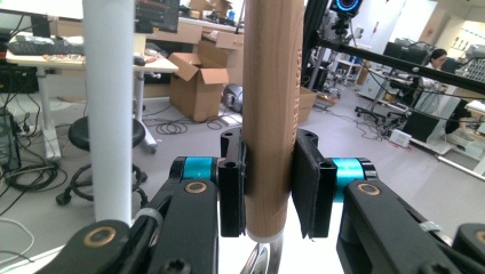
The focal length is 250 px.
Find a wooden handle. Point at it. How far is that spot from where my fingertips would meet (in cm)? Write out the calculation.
Where the fingertips would meet: pixel (263, 153), depth ≈ 11.4 cm
Wooden handle: pixel (273, 19), depth ≈ 7.6 cm
Ahead = object depth - fingertip depth = 7.6 - 11.4 = -3.8 cm
Right of the fingertips ≈ 0.0 cm
Down from the fingertips ≈ -4.4 cm
Distance = √(ahead² + right² + down²) = √((-3.8)² + 0.0² + (-4.4)²) = 5.8 cm
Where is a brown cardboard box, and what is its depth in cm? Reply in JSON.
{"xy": [200, 77], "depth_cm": 217.4}
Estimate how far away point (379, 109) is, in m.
3.874
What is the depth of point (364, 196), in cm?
6.8
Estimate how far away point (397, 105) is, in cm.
372.6
